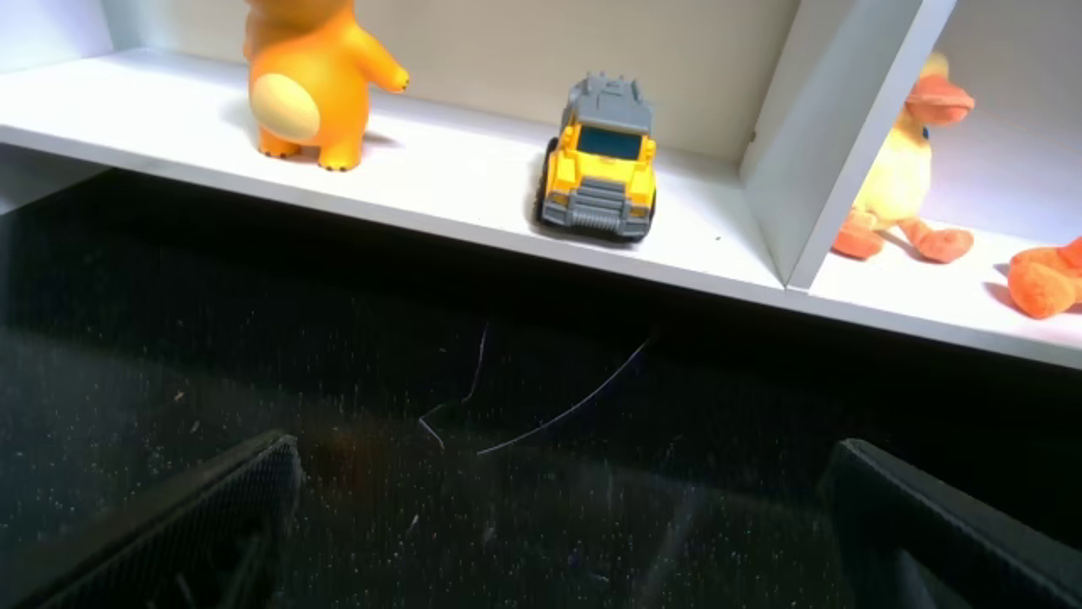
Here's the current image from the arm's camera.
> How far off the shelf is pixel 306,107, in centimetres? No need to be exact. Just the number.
4
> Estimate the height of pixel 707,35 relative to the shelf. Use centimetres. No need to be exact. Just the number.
8
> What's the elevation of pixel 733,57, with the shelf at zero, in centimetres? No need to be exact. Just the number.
7
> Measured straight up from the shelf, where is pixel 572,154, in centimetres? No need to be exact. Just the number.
4
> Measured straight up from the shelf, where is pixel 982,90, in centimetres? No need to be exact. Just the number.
9
